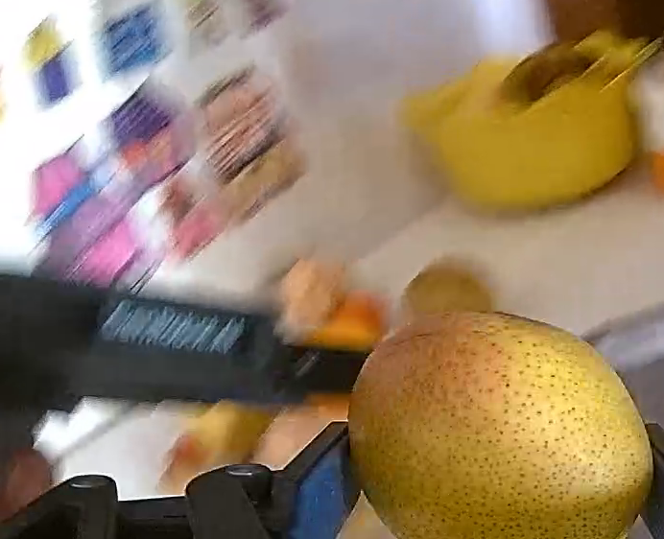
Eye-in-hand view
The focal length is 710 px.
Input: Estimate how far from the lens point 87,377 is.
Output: 15.2cm
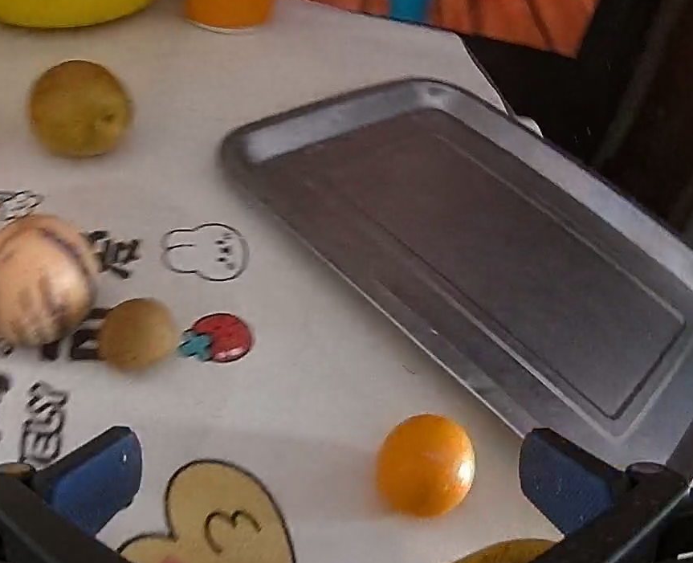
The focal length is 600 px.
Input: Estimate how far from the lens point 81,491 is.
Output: 10.2cm
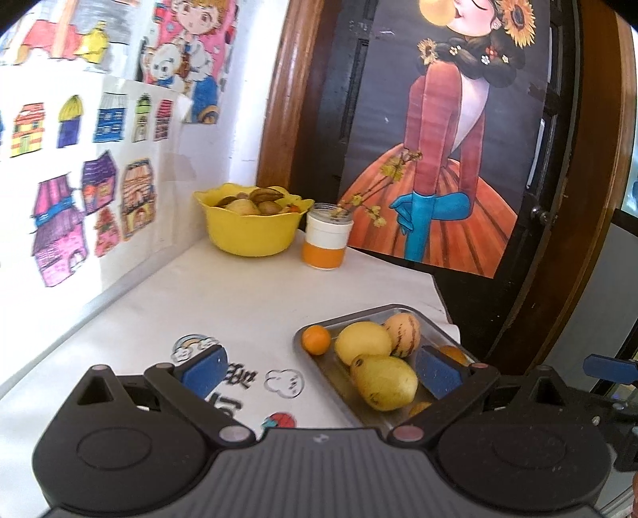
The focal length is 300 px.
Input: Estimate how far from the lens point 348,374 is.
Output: 31.8cm
